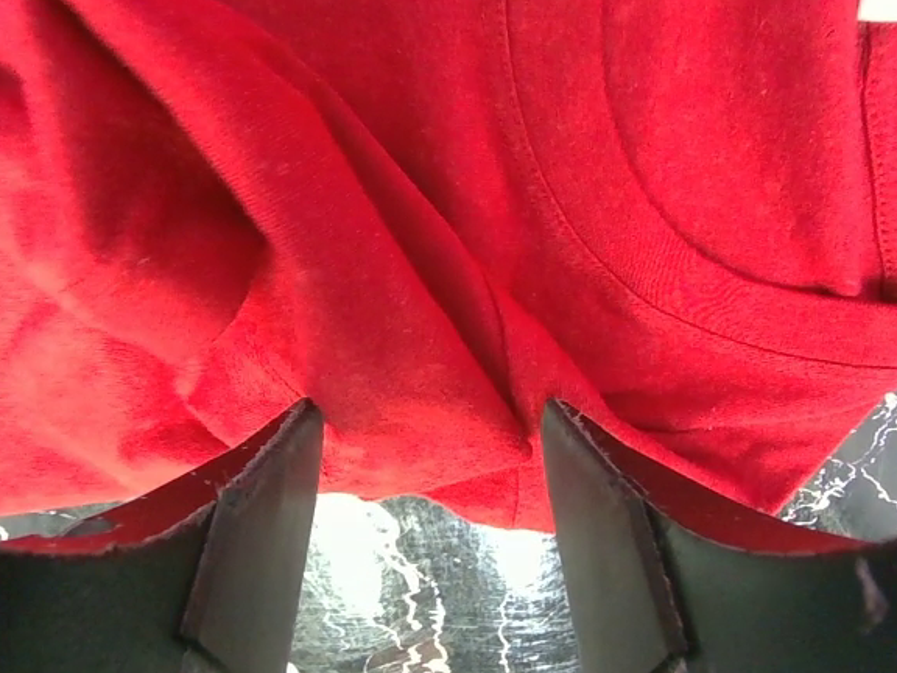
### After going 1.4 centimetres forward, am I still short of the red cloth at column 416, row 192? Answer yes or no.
Yes.

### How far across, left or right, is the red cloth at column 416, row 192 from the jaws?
0.3 centimetres left.

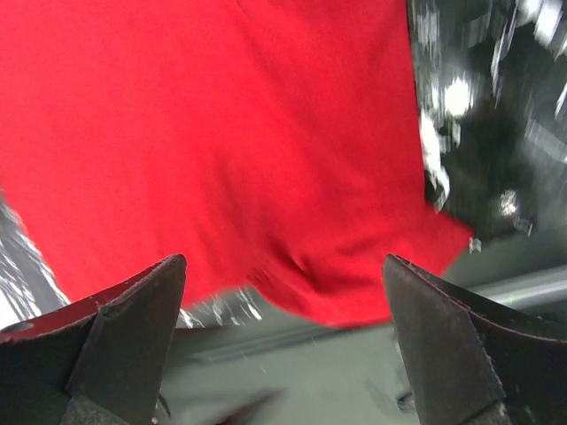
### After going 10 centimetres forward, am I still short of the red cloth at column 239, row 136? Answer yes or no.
Yes.

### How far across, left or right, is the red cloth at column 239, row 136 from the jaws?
4.2 centimetres left.

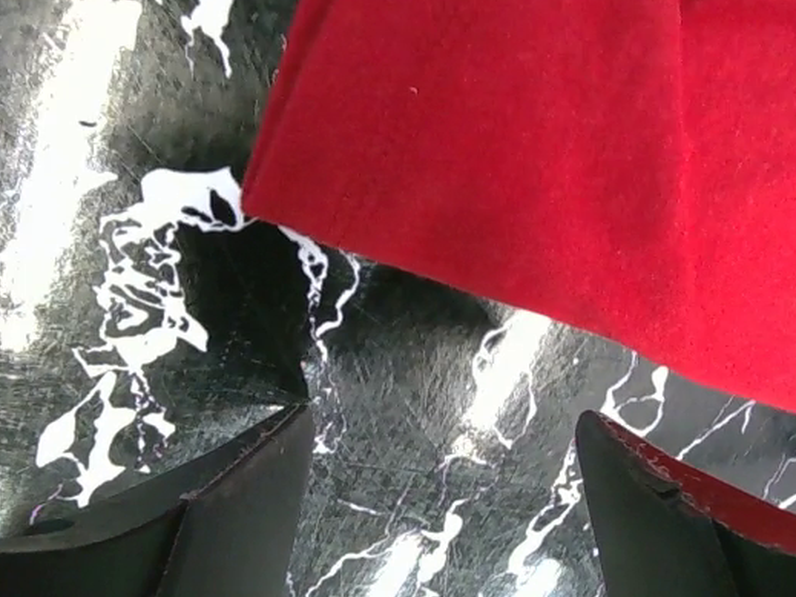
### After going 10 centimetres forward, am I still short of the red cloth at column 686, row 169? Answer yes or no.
No.

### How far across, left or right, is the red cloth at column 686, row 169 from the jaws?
5.9 centimetres right.

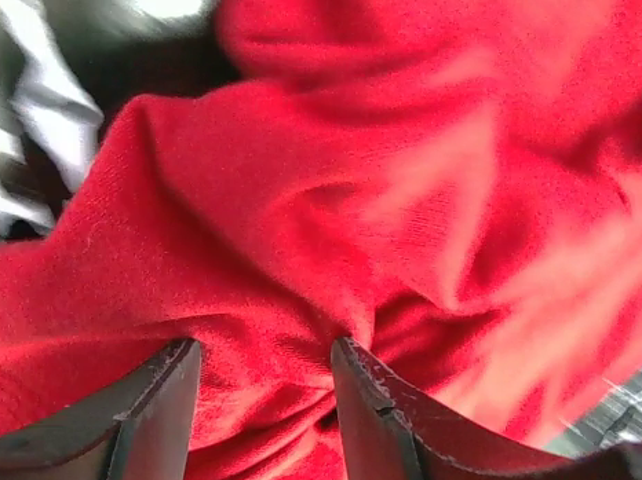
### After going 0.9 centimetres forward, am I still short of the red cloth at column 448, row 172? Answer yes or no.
Yes.

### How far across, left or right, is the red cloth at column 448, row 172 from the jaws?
4.5 centimetres right.

